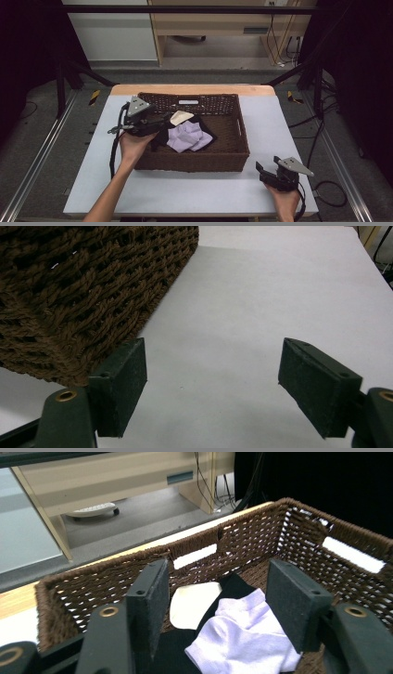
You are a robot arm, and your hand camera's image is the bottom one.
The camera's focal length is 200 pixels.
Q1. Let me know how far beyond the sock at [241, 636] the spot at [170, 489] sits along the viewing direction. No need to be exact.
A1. 2017 mm.

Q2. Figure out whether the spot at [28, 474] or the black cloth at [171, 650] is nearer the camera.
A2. The black cloth at [171, 650] is closer.

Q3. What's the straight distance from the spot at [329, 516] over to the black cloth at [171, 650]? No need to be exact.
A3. The distance is about 296 mm.

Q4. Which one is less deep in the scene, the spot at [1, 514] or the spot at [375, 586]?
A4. The spot at [375, 586], it seems.

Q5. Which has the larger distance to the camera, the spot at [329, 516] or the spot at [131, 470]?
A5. The spot at [131, 470] is further away.

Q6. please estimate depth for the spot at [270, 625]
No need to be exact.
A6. 258 mm.

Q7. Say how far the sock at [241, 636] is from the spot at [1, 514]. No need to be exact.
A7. Approximately 1408 mm.

